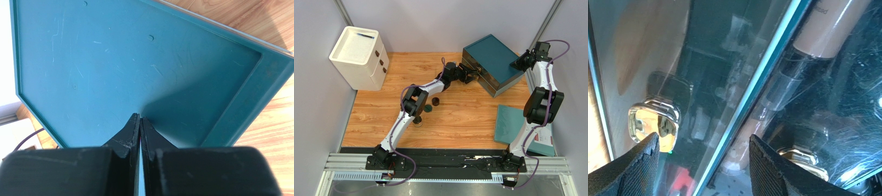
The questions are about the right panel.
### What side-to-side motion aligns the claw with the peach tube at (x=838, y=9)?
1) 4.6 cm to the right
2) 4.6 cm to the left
1

